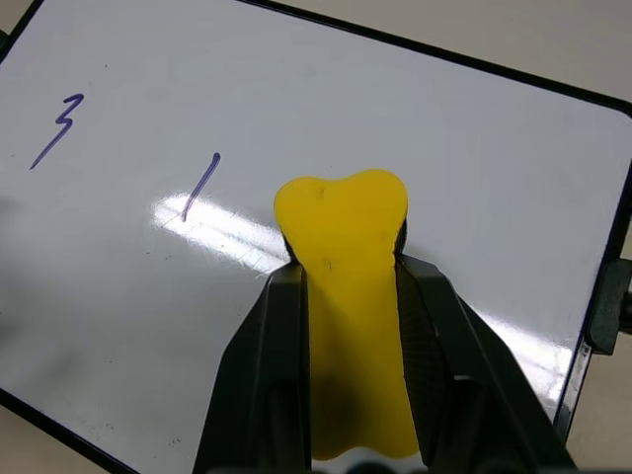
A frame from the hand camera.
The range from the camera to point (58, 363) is 14 cm.
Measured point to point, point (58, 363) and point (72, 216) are 6 cm apart.
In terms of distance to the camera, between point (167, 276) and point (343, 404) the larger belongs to point (167, 276).
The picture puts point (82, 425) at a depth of 14 cm.
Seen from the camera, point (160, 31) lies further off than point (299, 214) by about 7 cm.
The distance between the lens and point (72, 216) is 16 cm.
